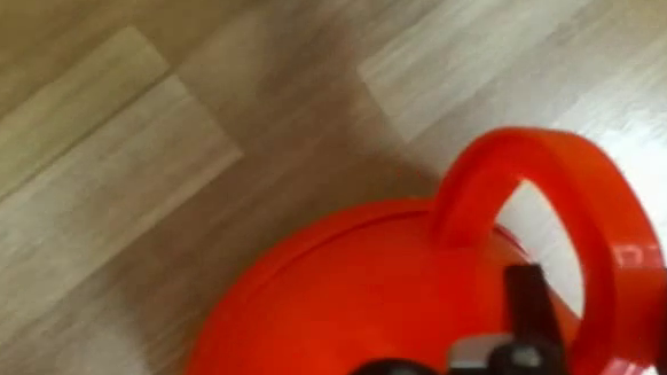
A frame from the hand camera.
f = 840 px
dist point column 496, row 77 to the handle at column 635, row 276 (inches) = 3.9
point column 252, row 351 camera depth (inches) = 7.9
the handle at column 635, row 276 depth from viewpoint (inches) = 5.9
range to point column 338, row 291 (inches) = 7.9
